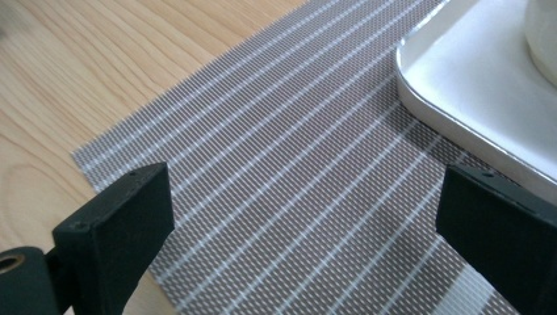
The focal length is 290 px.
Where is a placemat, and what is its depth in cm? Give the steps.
Position in the image: (306, 162)
Opposite edges: (75, 156), (472, 156)
Span in pixels = 472 − 75 = 397 px
Actual span ≈ 18.3 cm
Distance = focal length × actual span / span in pixels = 290 × 18.3 / 397 = 13.4 cm
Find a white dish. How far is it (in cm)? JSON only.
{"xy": [474, 89], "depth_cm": 14.3}
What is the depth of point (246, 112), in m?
0.14
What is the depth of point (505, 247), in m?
0.07
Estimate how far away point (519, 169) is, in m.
0.11
